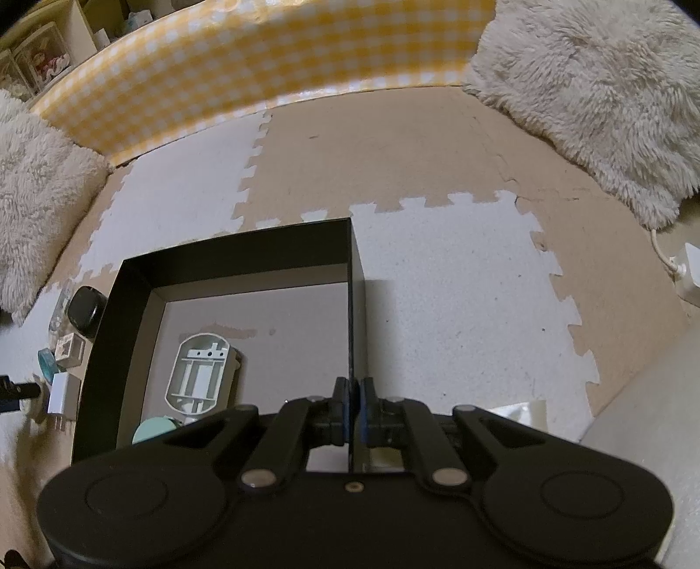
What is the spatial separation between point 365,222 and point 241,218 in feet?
0.456

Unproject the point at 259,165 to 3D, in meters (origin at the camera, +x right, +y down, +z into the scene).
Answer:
(-0.127, -0.177, 0.379)

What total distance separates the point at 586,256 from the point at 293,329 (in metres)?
0.270

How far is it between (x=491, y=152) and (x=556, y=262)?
6.54 inches

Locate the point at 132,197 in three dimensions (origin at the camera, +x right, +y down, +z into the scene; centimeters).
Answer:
(-36.6, -17.1, 41.6)

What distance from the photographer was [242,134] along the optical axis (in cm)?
43.9

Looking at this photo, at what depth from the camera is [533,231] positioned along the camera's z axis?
10.51 inches

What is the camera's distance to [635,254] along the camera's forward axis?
239mm

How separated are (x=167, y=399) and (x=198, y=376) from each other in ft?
0.103

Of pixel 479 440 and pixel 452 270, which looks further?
pixel 452 270

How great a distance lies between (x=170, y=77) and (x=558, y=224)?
0.584 meters

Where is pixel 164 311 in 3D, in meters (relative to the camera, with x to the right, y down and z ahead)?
(-0.188, 0.008, 0.277)

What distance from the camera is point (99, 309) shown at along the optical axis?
10.56 inches

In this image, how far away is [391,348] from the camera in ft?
0.764

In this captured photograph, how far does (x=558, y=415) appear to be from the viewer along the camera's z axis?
0.613ft

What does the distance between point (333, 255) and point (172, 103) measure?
0.477 metres

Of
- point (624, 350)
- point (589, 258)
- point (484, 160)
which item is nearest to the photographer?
point (624, 350)

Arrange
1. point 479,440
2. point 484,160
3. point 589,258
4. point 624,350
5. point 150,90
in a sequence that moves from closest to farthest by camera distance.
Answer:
point 479,440 < point 624,350 < point 589,258 < point 484,160 < point 150,90

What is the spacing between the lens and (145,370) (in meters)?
0.243

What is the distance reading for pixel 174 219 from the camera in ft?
1.172

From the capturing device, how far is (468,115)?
37.9 cm

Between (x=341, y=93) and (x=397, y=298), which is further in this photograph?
(x=341, y=93)

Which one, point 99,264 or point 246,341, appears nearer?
point 246,341
